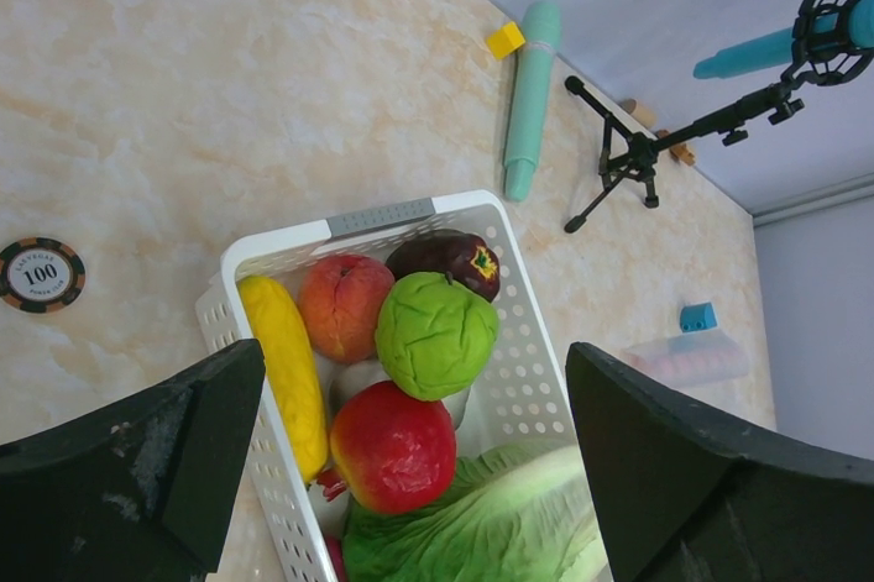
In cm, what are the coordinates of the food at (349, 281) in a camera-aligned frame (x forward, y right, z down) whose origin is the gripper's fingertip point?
(16.8, -3.6, -2.3)
